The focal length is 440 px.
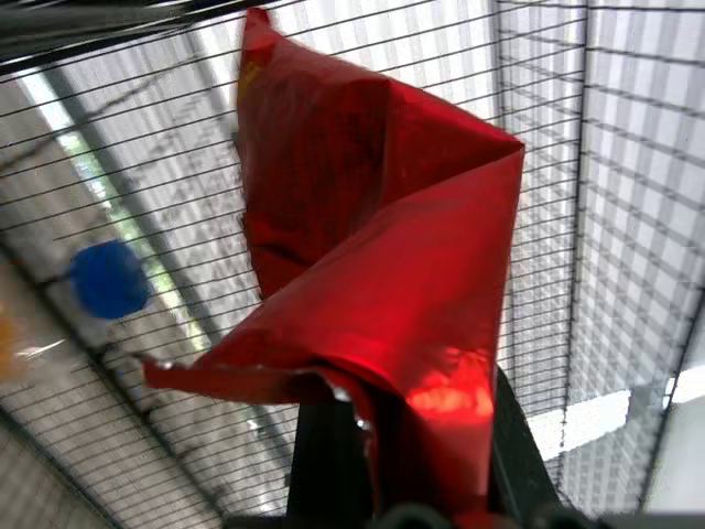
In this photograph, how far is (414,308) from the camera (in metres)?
0.06

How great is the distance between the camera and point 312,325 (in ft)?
0.21

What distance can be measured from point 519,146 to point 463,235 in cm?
3.4

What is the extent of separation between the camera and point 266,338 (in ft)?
0.21

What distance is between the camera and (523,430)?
0.220ft

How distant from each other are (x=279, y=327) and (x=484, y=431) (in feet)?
0.11

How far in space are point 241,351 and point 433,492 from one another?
0.04 metres

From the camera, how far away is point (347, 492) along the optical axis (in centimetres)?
6.3

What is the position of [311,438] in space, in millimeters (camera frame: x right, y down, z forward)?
(-7, 27, 69)

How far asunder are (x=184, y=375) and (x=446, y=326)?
39 millimetres

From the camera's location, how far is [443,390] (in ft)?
0.20

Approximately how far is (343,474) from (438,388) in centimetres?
2.0

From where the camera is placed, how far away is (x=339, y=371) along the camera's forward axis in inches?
2.43

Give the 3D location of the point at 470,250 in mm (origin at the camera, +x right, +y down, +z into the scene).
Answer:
(19, -3, 71)

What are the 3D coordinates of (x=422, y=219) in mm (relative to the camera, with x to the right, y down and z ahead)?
(12, -8, 73)

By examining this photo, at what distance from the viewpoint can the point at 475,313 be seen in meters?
0.07

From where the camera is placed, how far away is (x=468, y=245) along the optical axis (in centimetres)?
7.2

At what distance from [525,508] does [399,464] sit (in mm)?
19
